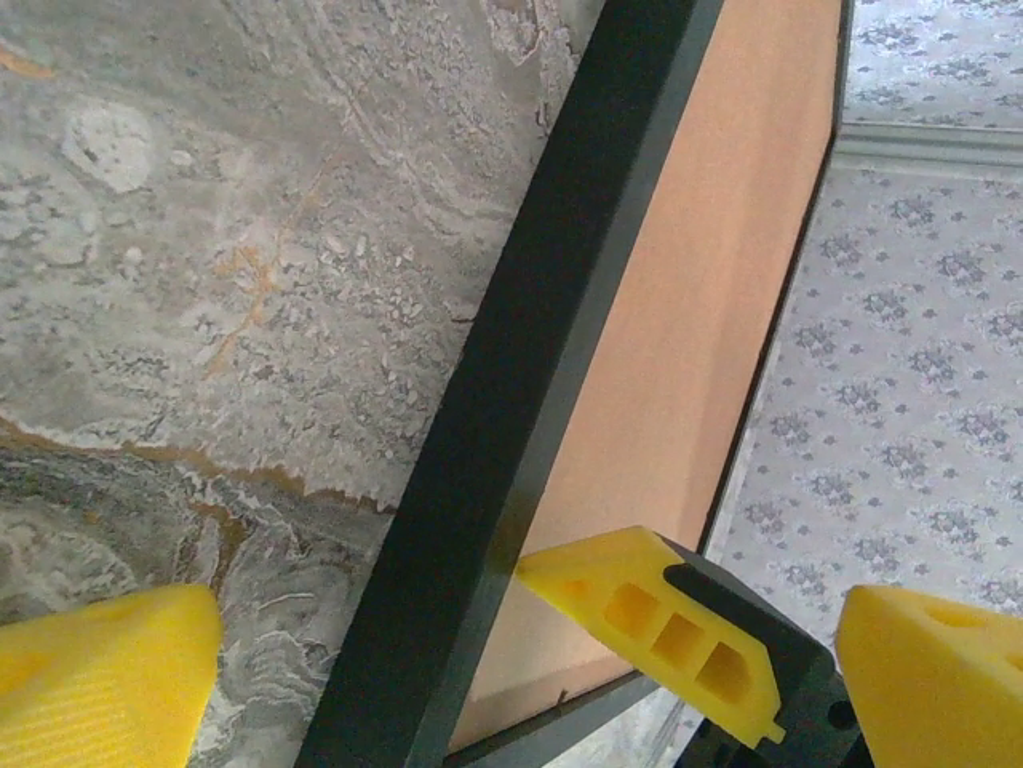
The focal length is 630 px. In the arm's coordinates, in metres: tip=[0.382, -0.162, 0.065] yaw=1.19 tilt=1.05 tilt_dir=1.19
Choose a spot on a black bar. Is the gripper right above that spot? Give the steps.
Black bar: pixel (406, 663)
Going straight down, the gripper lands at: (289, 515)
Offset right in the image ≈ 0.007 m
Offset up in the image ≈ -0.036 m
Image right, in the arm's axes = (cos(yaw), sin(yaw)) = (cos(1.19), sin(1.19)) = (0.372, 0.928)
Image up, in the arm's axes = (-sin(yaw), cos(yaw)) = (-0.928, 0.372)
Move = offset right × image right + offset up × image up = 0.007 × (0.372, 0.928) + (-0.036) × (-0.928, 0.372) = (0.036, -0.007) m
New position = tip + move = (0.382, -0.162) + (0.036, -0.007) = (0.418, -0.169) m
Length of the move = √(0.036² + (-0.007)²) = 0.037 m
Lined up (within 0.02 m)? 0.037 ≥ 0.02, so no
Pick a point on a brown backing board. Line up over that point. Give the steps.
Brown backing board: pixel (656, 416)
Going straight down, the gripper lands at: (289, 515)
Offset right in the image ≈ 0.160 m
Offset up in the image ≈ -0.051 m, after correcting for the viewing angle (in raw pixels, the point is above the landing spot)
Image right, in the arm's axes = (cos(yaw), sin(yaw)) = (cos(1.19), sin(1.19)) = (0.372, 0.928)
Image up, in the arm's axes = (-sin(yaw), cos(yaw)) = (-0.928, 0.372)
Move = offset right × image right + offset up × image up = 0.160 × (0.372, 0.928) + (-0.051) × (-0.928, 0.372) = (0.107, 0.130) m
New position = tip + move = (0.382, -0.162) + (0.107, 0.130) = (0.489, -0.032) m
Length of the move = √(0.107² + 0.130²) = 0.168 m
Lined up before moving (within 0.02 m)? 0.168 ≥ 0.02, so no
